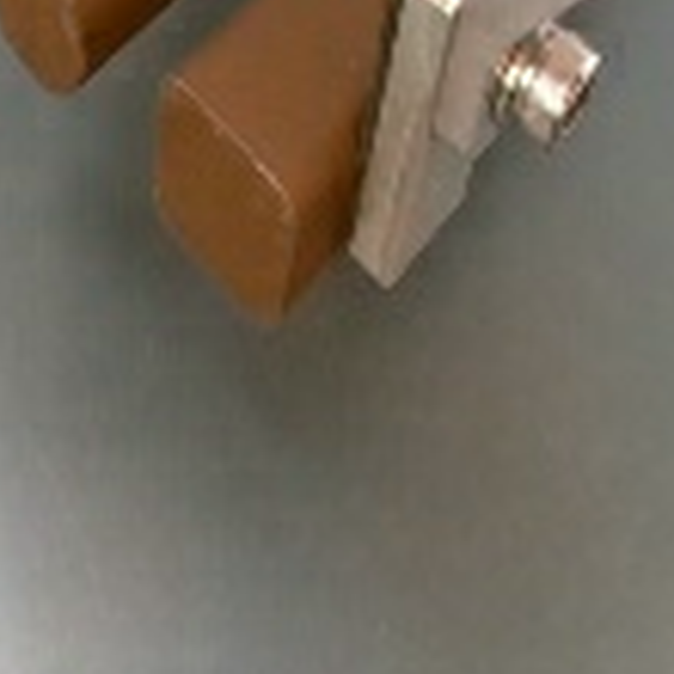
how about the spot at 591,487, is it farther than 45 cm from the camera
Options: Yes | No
No
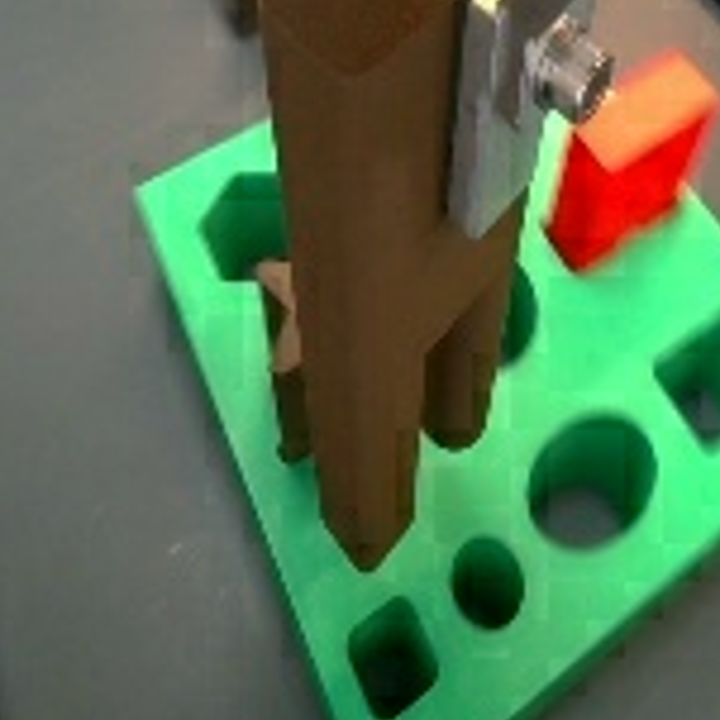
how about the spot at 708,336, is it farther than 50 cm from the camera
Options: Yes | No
No
